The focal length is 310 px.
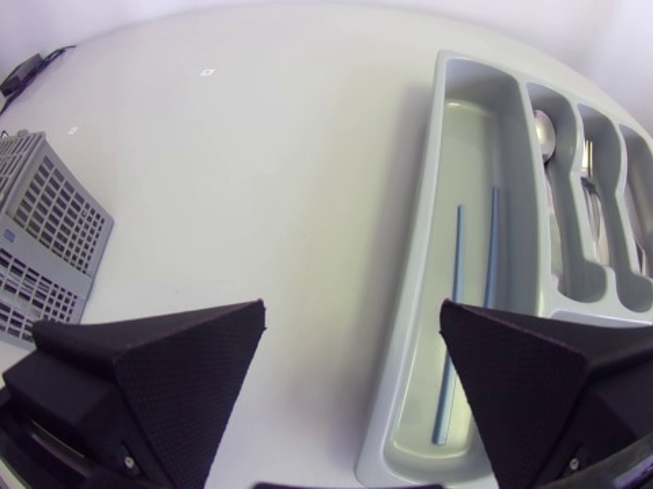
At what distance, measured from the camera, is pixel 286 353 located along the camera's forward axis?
7.49 inches

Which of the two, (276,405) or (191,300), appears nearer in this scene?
(276,405)

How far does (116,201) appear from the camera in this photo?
25.5cm

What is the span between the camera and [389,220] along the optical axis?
0.230m

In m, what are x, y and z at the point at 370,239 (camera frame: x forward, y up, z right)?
(0.223, 0.003, 0.032)

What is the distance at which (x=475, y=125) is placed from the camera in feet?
0.891

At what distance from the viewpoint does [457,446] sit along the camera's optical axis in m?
0.152

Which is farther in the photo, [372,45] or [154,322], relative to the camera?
[372,45]

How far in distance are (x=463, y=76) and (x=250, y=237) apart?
0.824 ft

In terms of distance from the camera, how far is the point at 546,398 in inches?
1.96

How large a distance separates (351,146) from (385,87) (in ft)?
0.337

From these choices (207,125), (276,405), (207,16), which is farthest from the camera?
(207,16)

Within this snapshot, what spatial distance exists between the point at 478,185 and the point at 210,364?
0.244m

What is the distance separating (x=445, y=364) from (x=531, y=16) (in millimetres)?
602

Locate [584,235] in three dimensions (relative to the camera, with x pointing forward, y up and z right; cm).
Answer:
(18.6, 0.4, 20.6)

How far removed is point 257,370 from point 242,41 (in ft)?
1.432

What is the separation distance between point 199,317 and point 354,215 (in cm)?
17.0

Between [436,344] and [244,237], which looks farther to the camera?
[244,237]

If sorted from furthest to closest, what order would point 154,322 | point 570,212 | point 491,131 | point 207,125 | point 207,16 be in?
1. point 207,16
2. point 207,125
3. point 491,131
4. point 570,212
5. point 154,322

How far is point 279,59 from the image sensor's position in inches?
13.54

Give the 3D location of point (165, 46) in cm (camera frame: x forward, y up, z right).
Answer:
(40.7, 33.8, -29.4)

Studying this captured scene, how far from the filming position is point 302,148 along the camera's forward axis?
10.51 inches

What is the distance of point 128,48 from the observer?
436mm
